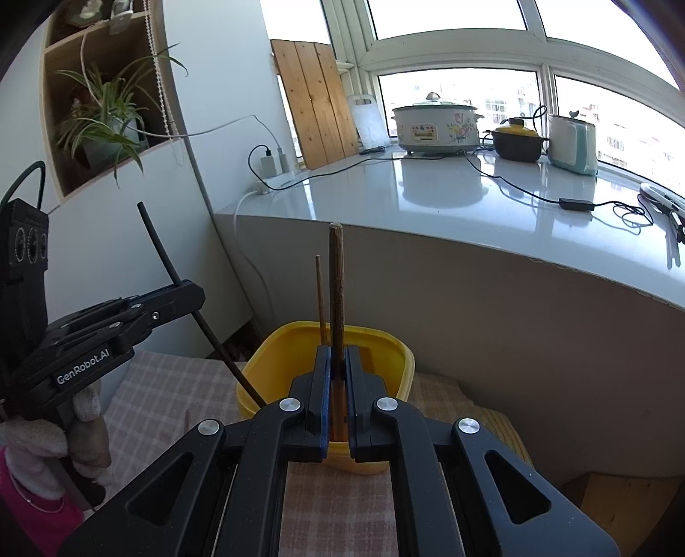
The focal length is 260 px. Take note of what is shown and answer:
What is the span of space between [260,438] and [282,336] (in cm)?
20.4

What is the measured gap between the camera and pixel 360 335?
24.3 cm

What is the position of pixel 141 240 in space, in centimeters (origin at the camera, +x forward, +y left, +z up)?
(43.8, 41.3, 9.5)

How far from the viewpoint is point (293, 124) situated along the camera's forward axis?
638 millimetres

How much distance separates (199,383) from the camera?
38.9cm

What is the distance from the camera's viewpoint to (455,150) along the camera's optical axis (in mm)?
595

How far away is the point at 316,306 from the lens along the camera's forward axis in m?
0.476

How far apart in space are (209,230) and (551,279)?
646 mm

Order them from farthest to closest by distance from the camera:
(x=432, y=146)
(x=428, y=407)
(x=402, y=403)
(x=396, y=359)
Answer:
(x=432, y=146)
(x=428, y=407)
(x=396, y=359)
(x=402, y=403)

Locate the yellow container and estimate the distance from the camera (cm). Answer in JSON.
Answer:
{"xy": [385, 342], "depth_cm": 23.1}

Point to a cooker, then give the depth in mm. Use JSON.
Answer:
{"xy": [433, 126], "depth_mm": 571}

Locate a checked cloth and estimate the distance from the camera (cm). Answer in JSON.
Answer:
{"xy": [162, 385], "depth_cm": 39.0}

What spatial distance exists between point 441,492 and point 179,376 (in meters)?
0.497

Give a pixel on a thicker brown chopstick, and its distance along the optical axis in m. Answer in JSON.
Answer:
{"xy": [336, 292], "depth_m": 0.106}

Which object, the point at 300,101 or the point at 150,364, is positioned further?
the point at 300,101

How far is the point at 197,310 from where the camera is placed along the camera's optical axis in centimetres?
15.9

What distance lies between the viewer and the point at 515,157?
0.539m

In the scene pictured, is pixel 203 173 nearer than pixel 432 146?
Yes

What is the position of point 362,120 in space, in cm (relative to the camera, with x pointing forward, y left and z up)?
(84.2, -9.5, 61.3)

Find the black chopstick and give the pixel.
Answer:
[160,247]

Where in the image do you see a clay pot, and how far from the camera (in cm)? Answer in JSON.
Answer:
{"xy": [516, 144], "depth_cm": 51.3}

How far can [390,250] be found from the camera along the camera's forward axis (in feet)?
1.013

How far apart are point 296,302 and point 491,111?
907 mm
